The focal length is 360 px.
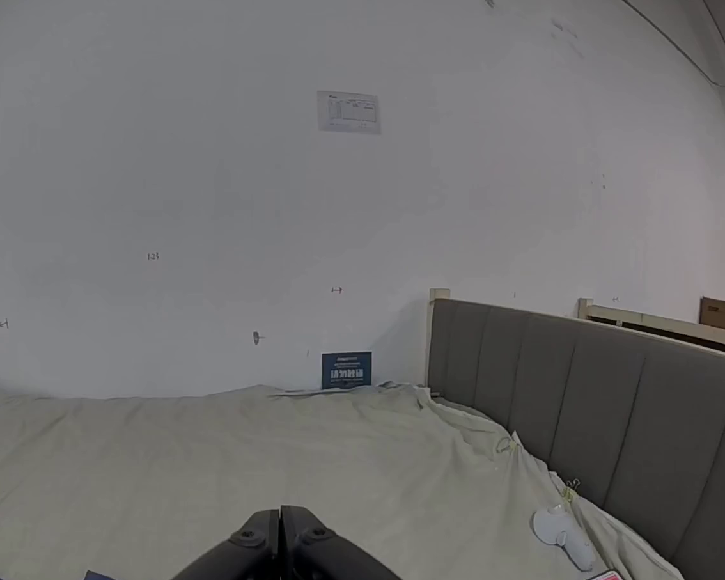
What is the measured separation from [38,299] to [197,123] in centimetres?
84.2

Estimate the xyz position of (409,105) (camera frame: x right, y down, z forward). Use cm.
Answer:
(20.1, -69.6, 128.7)

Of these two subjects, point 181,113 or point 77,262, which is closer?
point 77,262

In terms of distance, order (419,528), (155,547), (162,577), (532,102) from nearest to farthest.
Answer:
(162,577) < (155,547) < (419,528) < (532,102)

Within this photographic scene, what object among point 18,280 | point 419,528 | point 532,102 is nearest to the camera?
point 419,528

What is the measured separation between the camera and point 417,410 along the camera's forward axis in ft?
3.00

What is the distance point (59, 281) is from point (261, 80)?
100.1 centimetres

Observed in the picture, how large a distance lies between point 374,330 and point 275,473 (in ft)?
2.39

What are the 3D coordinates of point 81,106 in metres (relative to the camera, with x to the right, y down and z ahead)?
(-0.954, -0.735, 0.956)

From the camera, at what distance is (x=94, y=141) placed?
0.98 m

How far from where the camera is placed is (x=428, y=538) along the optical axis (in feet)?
1.43

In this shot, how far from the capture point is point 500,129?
4.596 feet

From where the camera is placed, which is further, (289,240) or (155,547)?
(289,240)

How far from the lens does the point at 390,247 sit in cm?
127.7

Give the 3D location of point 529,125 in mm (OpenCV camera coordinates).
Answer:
(759, -741, 1445)

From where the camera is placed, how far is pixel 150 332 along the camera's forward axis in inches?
41.40

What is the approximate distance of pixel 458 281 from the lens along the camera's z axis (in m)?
1.36

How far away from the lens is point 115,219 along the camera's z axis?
1.01 meters

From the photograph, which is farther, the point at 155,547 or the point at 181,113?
the point at 181,113

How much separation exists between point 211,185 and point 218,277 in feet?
1.01

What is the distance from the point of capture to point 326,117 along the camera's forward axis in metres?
1.20

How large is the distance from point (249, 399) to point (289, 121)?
3.070 feet

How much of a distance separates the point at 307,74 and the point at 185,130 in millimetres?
474
